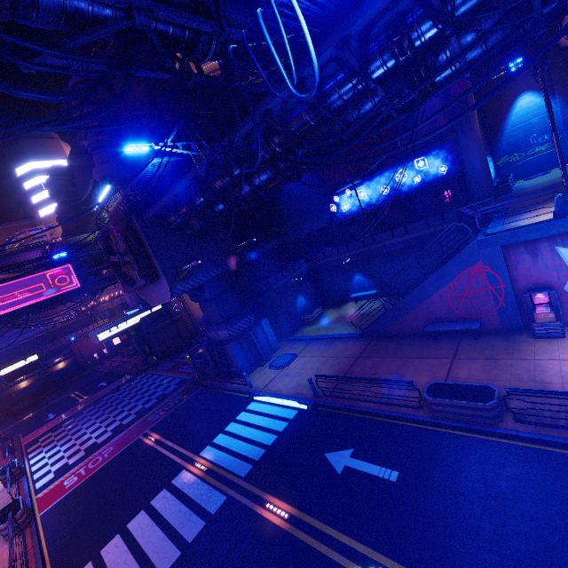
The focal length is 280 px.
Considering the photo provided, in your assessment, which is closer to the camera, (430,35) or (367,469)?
(430,35)

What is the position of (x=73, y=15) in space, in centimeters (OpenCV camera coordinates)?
(-444, -565, 598)

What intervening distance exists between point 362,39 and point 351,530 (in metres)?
13.4

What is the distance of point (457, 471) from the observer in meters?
8.48

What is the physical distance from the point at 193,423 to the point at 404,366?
41.8 ft

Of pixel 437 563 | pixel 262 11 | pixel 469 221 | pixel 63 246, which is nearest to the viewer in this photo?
pixel 262 11

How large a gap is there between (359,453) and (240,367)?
11.1m

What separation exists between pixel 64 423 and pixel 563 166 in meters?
40.1

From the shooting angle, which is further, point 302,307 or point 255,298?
point 302,307

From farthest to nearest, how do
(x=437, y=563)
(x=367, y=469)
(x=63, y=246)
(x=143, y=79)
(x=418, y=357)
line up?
(x=63, y=246)
(x=143, y=79)
(x=418, y=357)
(x=367, y=469)
(x=437, y=563)

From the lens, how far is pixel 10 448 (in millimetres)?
24797

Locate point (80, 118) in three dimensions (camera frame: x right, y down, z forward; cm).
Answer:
(-428, -347, 596)

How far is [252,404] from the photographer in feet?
55.1

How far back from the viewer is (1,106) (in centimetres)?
6209

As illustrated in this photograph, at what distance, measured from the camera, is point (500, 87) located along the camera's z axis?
7.05 meters

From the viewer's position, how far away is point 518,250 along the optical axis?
12.1m

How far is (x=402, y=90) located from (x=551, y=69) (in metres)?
24.2

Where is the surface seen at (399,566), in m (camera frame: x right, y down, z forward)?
(2.82, 6.89, 6.93)

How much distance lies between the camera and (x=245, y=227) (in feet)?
74.7

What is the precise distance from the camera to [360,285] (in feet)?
81.2

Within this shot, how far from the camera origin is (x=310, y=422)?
1318 cm

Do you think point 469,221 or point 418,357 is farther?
point 469,221

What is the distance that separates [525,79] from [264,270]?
26223mm
